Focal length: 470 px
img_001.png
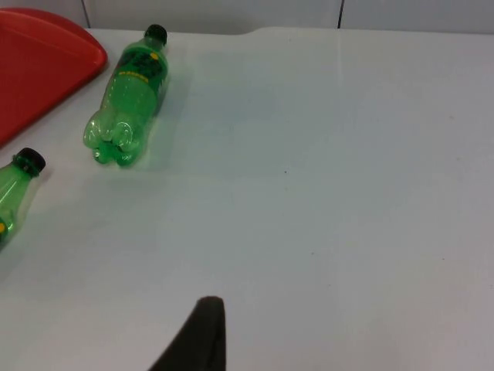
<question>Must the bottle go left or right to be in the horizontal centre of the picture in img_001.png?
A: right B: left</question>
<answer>A</answer>
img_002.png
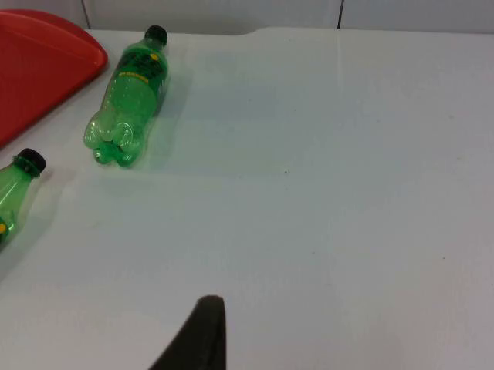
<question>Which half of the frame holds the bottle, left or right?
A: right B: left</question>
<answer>B</answer>
